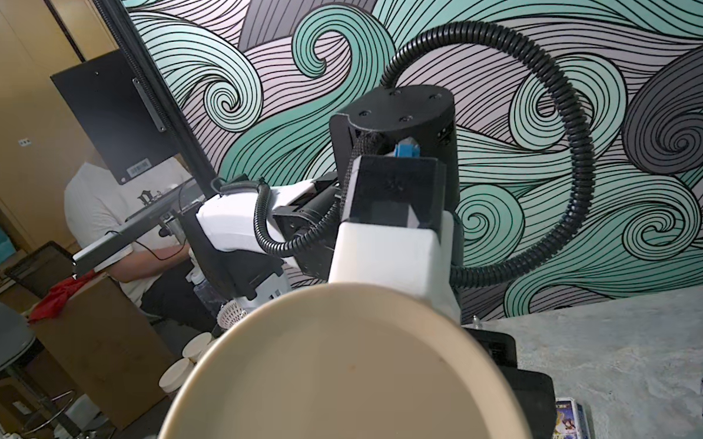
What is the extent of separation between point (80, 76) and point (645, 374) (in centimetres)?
115.5

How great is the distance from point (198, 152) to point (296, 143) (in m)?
0.207

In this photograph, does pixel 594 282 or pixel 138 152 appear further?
pixel 138 152

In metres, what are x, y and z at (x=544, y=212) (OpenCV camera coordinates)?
(0.347, -0.011, 0.719)

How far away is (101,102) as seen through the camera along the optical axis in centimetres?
87.6

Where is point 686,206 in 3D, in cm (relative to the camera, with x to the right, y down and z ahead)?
(56.1, -1.8, 67.1)

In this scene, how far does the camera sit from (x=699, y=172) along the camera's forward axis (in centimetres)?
64.4

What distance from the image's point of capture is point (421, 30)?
24.57 inches

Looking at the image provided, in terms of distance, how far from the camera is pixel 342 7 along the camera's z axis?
0.633 meters

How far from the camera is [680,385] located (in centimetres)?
55.1

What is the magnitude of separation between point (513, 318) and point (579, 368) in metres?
0.154

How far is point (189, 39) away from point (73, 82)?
0.335 m

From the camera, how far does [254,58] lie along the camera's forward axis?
69.6cm

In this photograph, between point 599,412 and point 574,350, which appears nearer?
point 599,412

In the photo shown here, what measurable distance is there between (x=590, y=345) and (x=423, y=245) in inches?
27.12

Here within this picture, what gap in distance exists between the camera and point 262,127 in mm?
751

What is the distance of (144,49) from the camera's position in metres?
0.729

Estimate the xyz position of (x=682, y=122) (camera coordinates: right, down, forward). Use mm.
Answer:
(505, -138, 616)

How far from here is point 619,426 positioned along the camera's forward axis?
0.535 m

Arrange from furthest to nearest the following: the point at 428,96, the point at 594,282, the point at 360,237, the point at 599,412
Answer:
the point at 594,282 → the point at 599,412 → the point at 428,96 → the point at 360,237

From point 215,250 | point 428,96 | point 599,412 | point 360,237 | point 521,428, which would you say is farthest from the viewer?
point 599,412

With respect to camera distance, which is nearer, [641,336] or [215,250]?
[215,250]

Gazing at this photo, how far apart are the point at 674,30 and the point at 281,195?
601 millimetres
